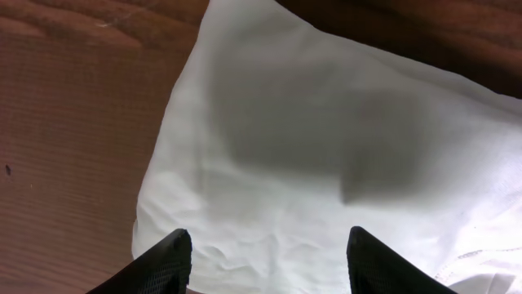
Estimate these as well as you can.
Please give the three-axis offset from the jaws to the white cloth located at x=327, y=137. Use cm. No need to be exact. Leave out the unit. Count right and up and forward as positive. 3, 2, 5
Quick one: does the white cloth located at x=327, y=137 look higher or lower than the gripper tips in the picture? higher
